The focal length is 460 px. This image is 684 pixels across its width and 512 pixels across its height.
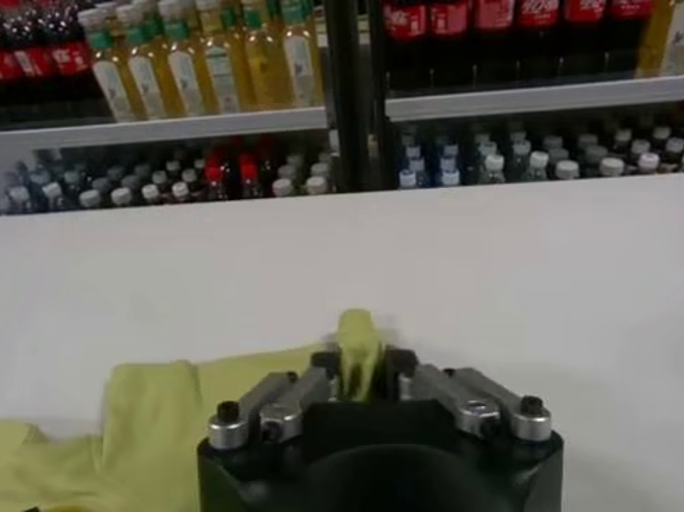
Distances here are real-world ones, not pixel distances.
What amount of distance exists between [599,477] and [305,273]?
0.188 m

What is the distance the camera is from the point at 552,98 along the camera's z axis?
0.774 m

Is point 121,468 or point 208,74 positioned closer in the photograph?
point 121,468

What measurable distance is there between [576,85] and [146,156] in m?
0.951

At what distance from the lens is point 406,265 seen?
0.952ft

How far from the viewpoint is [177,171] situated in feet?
3.535

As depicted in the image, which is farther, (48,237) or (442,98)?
(442,98)

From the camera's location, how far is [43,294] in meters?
0.310

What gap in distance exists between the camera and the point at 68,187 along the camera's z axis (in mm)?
1076

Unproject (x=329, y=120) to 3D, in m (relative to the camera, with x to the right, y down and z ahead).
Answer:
(-0.020, -0.222, 0.761)

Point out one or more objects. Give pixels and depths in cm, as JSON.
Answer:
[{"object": "shirt", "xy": [358, 340], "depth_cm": 25.2}]

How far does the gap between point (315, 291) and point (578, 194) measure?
208 mm

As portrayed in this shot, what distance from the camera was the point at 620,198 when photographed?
1.058 ft

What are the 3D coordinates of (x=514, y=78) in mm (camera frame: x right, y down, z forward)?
(302, -310, 801)

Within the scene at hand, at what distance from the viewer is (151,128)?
88.6 centimetres

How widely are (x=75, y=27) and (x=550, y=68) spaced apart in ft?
2.764

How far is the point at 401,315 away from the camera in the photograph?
0.255 m

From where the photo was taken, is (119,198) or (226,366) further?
(119,198)
